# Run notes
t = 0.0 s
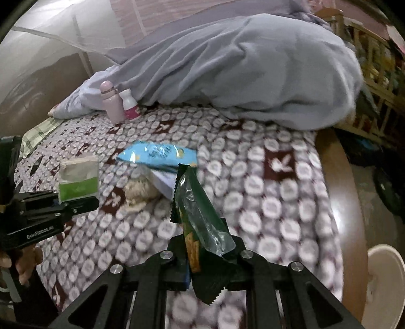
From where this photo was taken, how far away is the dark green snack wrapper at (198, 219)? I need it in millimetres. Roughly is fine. about 82 millimeters
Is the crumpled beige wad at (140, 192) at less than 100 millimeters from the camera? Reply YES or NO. NO
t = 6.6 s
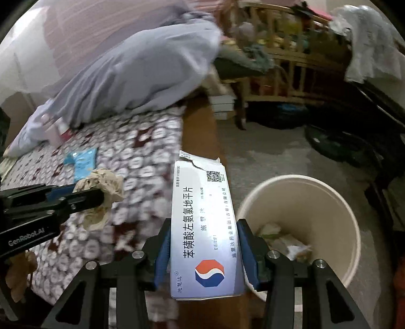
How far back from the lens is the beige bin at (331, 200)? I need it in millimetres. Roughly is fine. about 267 millimeters
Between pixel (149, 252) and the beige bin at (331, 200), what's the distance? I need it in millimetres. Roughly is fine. about 364 millimeters
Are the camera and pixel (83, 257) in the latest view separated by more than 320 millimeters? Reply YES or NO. NO
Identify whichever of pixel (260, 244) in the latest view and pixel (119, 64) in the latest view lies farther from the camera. pixel (119, 64) in the latest view
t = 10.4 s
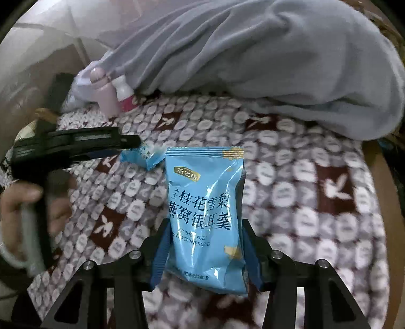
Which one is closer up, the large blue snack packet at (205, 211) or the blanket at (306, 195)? the large blue snack packet
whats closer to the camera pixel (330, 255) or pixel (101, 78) pixel (330, 255)
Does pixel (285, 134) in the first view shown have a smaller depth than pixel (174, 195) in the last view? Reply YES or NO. NO
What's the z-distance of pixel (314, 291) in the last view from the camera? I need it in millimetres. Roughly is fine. about 44 millimeters
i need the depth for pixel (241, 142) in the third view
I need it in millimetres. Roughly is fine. about 209 millimeters
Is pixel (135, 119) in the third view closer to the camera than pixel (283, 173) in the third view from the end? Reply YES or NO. NO
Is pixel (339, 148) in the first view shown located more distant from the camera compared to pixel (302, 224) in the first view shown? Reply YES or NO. YES
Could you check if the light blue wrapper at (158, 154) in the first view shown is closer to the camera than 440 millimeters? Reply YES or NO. YES
